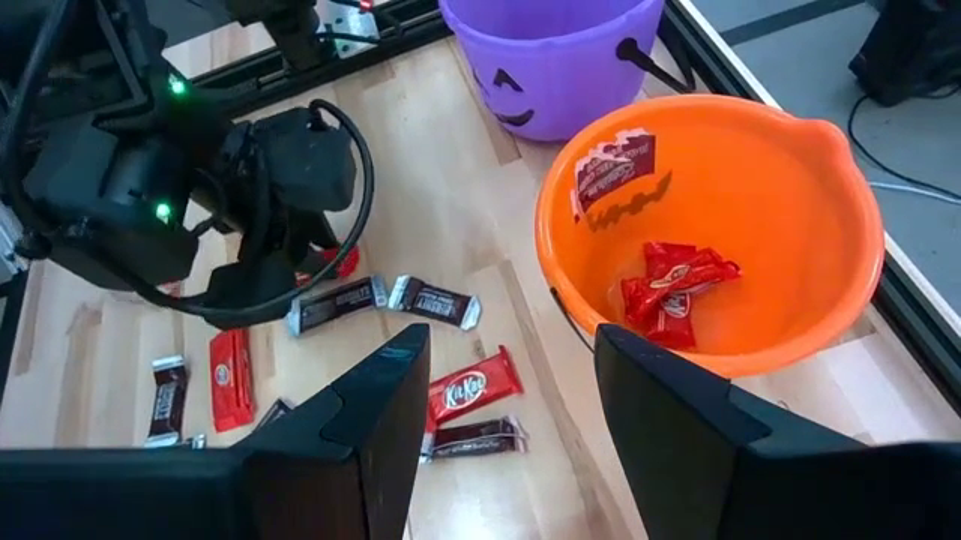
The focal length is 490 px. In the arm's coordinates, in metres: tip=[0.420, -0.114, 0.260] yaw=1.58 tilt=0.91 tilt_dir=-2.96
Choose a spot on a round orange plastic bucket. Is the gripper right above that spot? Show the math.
Round orange plastic bucket: at (819, 197)
Spot straight below the gripper: (578, 486)
Error right in the image ≈ 0.147 m
Error up in the image ≈ 0.129 m
Image right, in the arm's axes = (cos(yaw), sin(yaw)) = (cos(1.58), sin(1.58)) = (-0.009, 1.000)
Image up, in the arm's axes = (-sin(yaw), cos(yaw)) = (-1.000, -0.009)
Move = error right * image right + error up * image up = 0.147 * (-0.009, 1.000) + 0.129 * (-1.000, -0.009) = (-0.130, 0.146) m
New position = tip + move = (0.420, -0.114) + (-0.130, 0.146) = (0.290, 0.032) m
Length of the move = sqrt((-0.130)^2 + 0.146^2) = 0.195 m
Lined up (within 0.02 m)? 0.195 >= 0.02, so no
